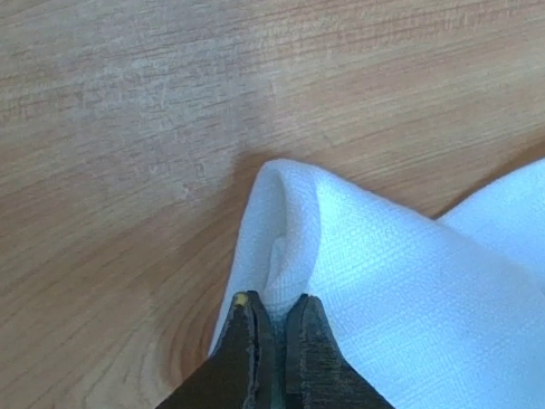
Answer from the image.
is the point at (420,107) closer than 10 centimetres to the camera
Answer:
no
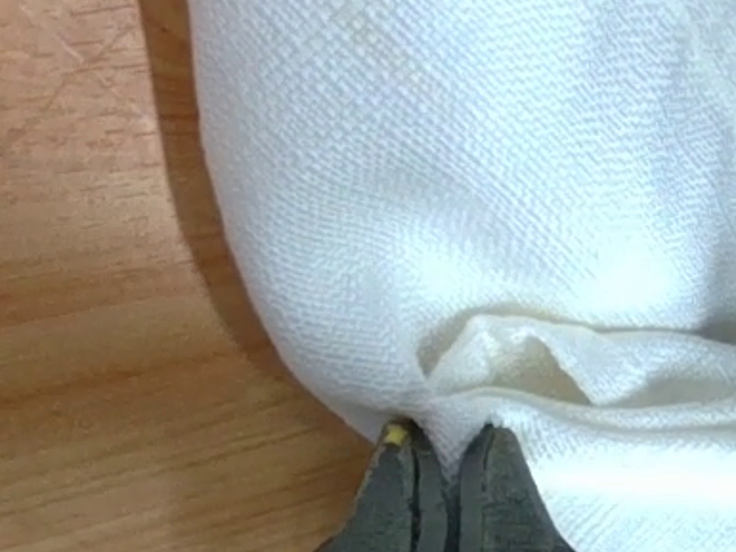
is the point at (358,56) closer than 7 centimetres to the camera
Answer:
no
